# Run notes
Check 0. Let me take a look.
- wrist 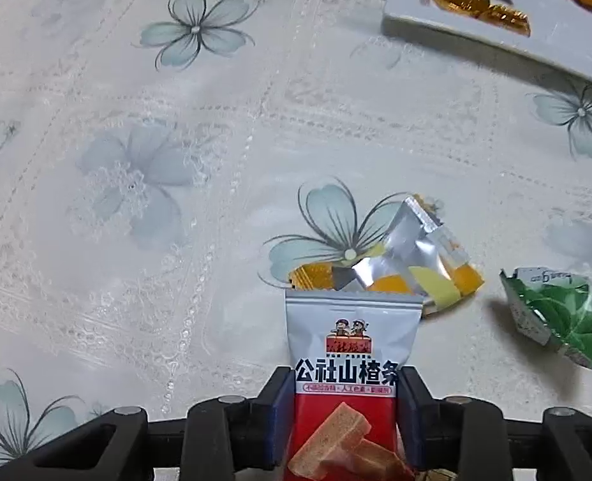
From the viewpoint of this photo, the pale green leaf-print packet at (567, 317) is 18 cm away.
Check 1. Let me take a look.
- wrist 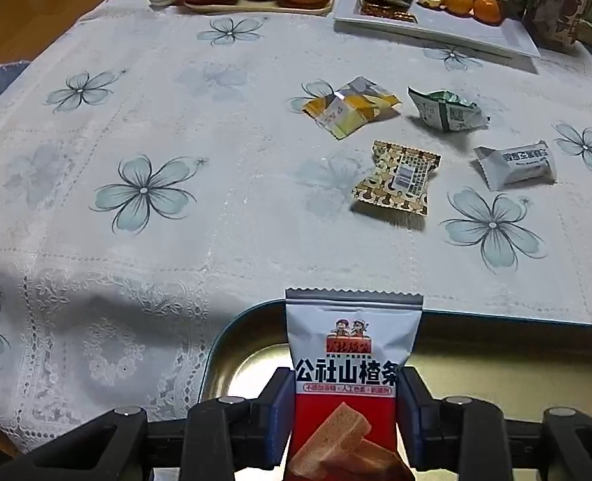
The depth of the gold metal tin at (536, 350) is 24 cm.
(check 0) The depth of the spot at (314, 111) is 25 cm.
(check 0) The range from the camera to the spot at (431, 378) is 19 cm.
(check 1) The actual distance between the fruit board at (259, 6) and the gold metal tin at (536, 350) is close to 49 cm.
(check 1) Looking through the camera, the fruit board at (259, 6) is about 54 cm away.
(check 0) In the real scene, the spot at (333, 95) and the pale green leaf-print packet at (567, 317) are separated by 17 cm, point to point.
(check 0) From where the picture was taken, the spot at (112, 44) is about 28 cm away.
